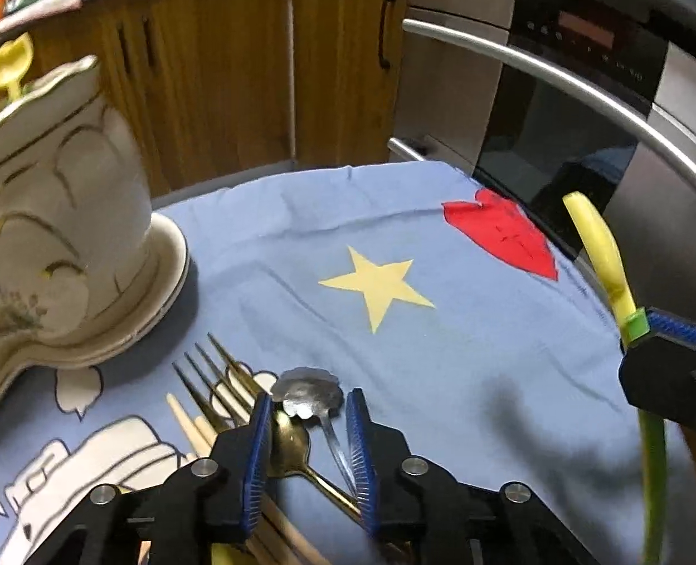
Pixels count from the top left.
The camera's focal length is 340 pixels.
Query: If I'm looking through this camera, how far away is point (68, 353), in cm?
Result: 10.3 centimetres.
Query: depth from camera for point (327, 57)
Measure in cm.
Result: 66.3 centimetres.
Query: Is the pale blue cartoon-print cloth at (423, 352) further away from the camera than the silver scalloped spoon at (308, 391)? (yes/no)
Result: Yes.
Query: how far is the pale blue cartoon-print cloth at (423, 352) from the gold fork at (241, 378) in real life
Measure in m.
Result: 0.078 metres.
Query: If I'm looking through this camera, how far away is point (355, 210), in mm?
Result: 206 millimetres.
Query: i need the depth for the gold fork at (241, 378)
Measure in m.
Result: 0.131 metres.
